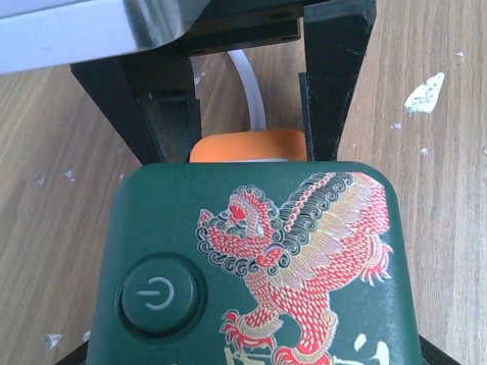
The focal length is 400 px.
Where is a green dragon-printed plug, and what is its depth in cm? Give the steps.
Location: (256, 324)
Edge pixels: (97, 304), (411, 304)
Apparent size = 411 - 97 = 314 px
True size ~ 5.3 cm
Depth = focal length * true size / apparent size = 400 * 5.3 / 314 = 6.8 cm
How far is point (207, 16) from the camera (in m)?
0.112
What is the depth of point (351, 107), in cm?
19.7
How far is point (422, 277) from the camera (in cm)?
16.2
